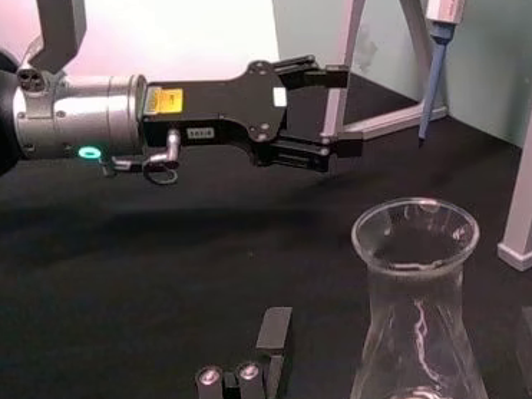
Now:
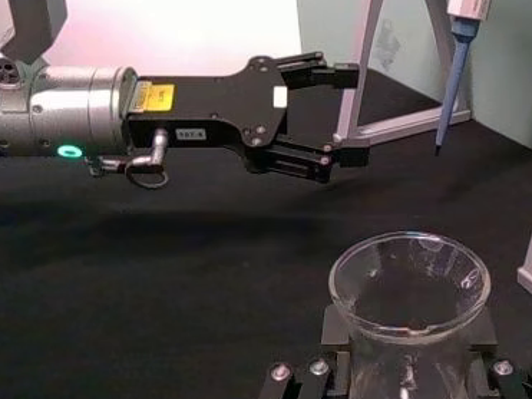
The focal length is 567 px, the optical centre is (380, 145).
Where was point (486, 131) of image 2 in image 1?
[462, 125]
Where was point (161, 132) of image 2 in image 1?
[173, 132]
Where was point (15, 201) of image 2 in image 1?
[19, 207]
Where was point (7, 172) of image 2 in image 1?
[7, 181]
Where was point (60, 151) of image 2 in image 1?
[81, 152]
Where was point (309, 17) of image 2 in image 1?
[284, 25]
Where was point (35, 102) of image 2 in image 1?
[58, 108]
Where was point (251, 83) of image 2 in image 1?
[253, 86]
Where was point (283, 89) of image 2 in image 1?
[282, 90]
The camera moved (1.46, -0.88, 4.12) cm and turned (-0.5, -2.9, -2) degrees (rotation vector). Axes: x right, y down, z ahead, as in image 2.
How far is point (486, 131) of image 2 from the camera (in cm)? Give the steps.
Same point in image 1: (462, 125)
Lens distortion: small
Without the rotation = (462, 125) rotated by (0.5, 2.9, 2) degrees = (492, 123)
Shift in y = 123 - 131 = -8 px, too small to triangulate
Depth: about 63.2 cm
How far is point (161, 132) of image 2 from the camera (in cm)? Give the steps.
Same point in image 1: (173, 132)
Lens distortion: small
Without the rotation = (173, 132) rotated by (0.5, 2.9, 2) degrees = (206, 121)
Shift in x = 206 - 161 = 45 px
Pixels from centre = 206 - 380 = -174 px
Depth = (focal length * move right - pixels from centre * move ahead) / shift = (567 * 1.46 - (-174) * 4.12) / 45 = (827.82 - (-716.88)) / 45 = 1544.7 / 45 = 34.3 cm
